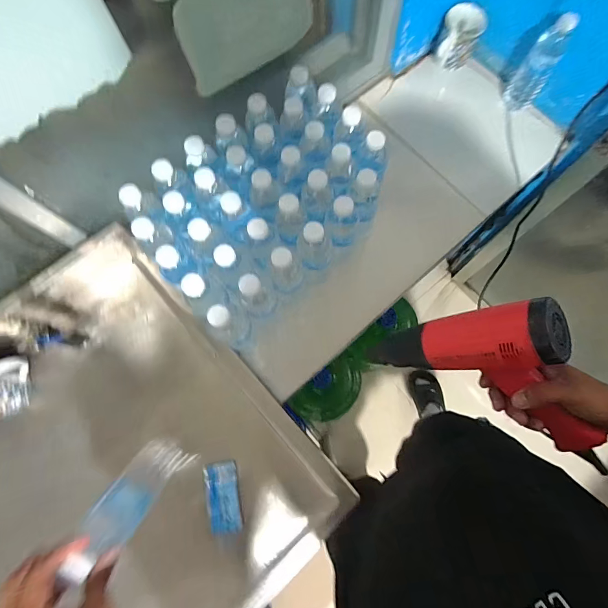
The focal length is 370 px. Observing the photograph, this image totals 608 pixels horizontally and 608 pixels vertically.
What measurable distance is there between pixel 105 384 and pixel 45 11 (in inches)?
21.59

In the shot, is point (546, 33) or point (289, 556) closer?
point (289, 556)

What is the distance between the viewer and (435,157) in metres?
1.003

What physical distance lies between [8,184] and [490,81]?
3.192 feet

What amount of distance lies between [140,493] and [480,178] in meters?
0.941

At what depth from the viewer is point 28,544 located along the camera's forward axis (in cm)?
65.7

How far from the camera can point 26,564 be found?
15.11 inches

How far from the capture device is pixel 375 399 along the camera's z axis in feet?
4.780

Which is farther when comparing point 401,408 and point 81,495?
point 401,408

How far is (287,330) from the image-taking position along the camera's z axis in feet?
2.368

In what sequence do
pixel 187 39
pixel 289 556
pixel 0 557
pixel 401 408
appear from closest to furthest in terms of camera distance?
pixel 187 39 < pixel 289 556 < pixel 0 557 < pixel 401 408

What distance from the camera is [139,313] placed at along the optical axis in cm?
70.4

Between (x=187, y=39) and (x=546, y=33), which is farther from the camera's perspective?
(x=546, y=33)

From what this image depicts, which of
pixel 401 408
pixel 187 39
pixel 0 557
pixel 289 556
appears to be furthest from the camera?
pixel 401 408

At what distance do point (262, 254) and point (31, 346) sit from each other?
36.2 centimetres

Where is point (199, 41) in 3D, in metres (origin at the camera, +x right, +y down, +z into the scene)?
(-0.145, -0.370, 0.510)

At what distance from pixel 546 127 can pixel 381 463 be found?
1.199 m

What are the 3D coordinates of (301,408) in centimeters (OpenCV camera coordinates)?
(-0.3, 32.4, 116.0)

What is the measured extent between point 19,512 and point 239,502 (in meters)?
0.377

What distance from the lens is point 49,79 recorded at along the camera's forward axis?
0.439 m

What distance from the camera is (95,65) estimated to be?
0.454m

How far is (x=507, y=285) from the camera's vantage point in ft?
5.163

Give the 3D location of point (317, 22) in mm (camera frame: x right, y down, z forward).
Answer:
(38, -723, 906)
